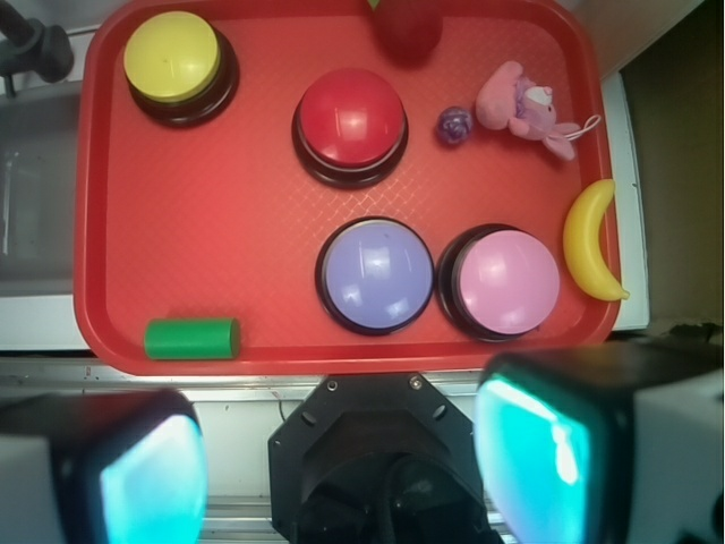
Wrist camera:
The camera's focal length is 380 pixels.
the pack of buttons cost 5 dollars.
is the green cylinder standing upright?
no, it's on its side
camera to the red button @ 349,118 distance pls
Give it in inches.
Around 9.9 inches.
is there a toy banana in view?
yes, there's a yellow banana on the right side of the tray.
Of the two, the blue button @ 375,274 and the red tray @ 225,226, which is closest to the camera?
That would be the blue button.
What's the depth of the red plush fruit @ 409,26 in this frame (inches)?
Around 10.1 inches.
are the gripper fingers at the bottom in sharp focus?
no, they're blurry
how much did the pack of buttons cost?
5 dollars
